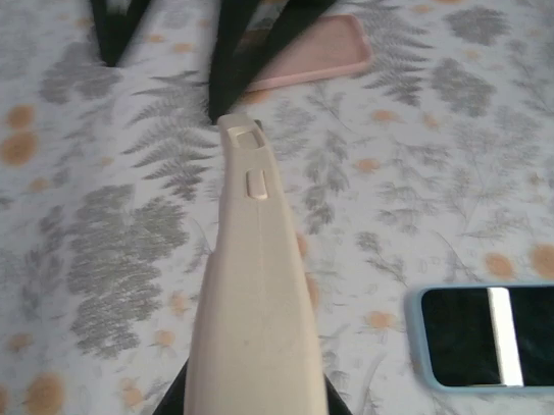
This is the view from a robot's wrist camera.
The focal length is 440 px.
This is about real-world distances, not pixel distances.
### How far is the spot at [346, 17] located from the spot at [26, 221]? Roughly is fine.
Roughly 38 centimetres in a straight line.

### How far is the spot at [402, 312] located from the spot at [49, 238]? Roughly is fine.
Roughly 30 centimetres in a straight line.

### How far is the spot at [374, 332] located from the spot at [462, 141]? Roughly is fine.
Roughly 20 centimetres in a straight line.

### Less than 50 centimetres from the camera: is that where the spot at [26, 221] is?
Yes.

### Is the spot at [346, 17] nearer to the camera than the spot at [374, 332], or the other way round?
Going with the spot at [374, 332].

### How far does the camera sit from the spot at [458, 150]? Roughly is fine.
Roughly 41 centimetres from the viewpoint.

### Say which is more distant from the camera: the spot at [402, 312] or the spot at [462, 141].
The spot at [462, 141] is more distant.

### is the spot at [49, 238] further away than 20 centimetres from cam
Yes.

